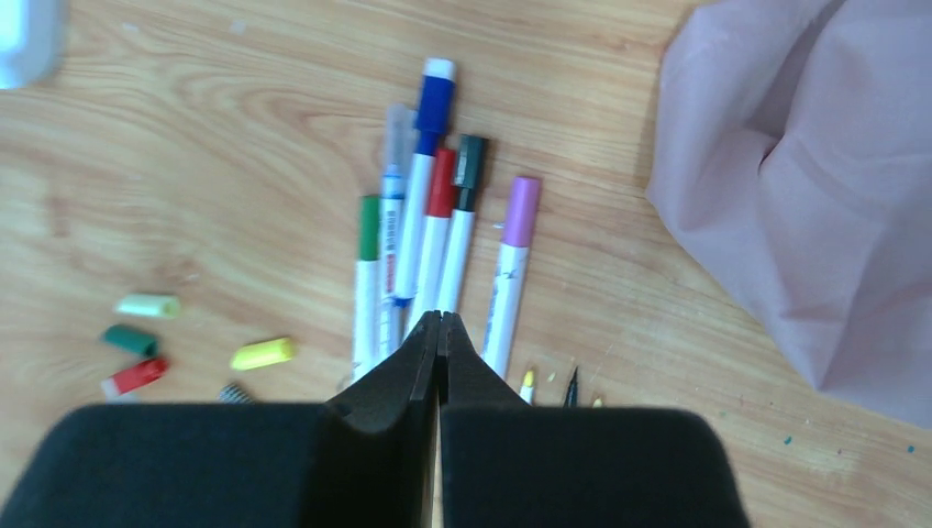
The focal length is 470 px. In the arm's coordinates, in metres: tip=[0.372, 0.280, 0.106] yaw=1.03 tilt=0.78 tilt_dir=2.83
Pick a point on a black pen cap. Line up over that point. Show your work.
Black pen cap: pixel (474, 145)
Spot straight below the gripper: (486, 283)
Gap right in the picture ≈ -0.003 m
Gap up in the picture ≈ 0.063 m
Picture right, in the arm's axes = (cos(yaw), sin(yaw)) = (cos(1.03), sin(1.03)) = (0.515, 0.857)
Picture up, in the arm's axes = (-sin(yaw), cos(yaw)) = (-0.857, 0.515)
Move = gap right * picture right + gap up * picture up = -0.003 * (0.515, 0.857) + 0.063 * (-0.857, 0.515) = (-0.056, 0.030) m
New position = tip + move = (0.372, 0.280) + (-0.056, 0.030) = (0.316, 0.310) m
Distance to move = sqrt((-0.056)^2 + 0.030^2) = 0.064 m
Lined up before moving (within 0.02 m)? 0.064 >= 0.02, so no
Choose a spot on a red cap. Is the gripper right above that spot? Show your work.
Red cap: pixel (441, 198)
Spot straight below the gripper: (486, 283)
Gap right in the picture ≈ -0.018 m
Gap up in the picture ≈ 0.040 m
Picture right, in the arm's axes = (cos(yaw), sin(yaw)) = (cos(1.03), sin(1.03)) = (0.515, 0.857)
Picture up, in the arm's axes = (-sin(yaw), cos(yaw)) = (-0.857, 0.515)
Move = gap right * picture right + gap up * picture up = -0.018 * (0.515, 0.857) + 0.040 * (-0.857, 0.515) = (-0.044, 0.005) m
New position = tip + move = (0.372, 0.280) + (-0.044, 0.005) = (0.328, 0.285) m
Distance to move = sqrt((-0.044)^2 + 0.005^2) = 0.044 m
Lined up (within 0.02 m)? 0.044 >= 0.02, so no
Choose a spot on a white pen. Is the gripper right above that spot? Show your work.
White pen: pixel (437, 87)
Spot straight below the gripper: (486, 283)
Gap right in the picture ≈ -0.019 m
Gap up in the picture ≈ 0.088 m
Picture right, in the arm's axes = (cos(yaw), sin(yaw)) = (cos(1.03), sin(1.03)) = (0.515, 0.857)
Picture up, in the arm's axes = (-sin(yaw), cos(yaw)) = (-0.857, 0.515)
Move = gap right * picture right + gap up * picture up = -0.019 * (0.515, 0.857) + 0.088 * (-0.857, 0.515) = (-0.085, 0.029) m
New position = tip + move = (0.372, 0.280) + (-0.085, 0.029) = (0.287, 0.309) m
Distance to move = sqrt((-0.085)^2 + 0.029^2) = 0.090 m
Lined up (within 0.02 m)? 0.090 >= 0.02, so no
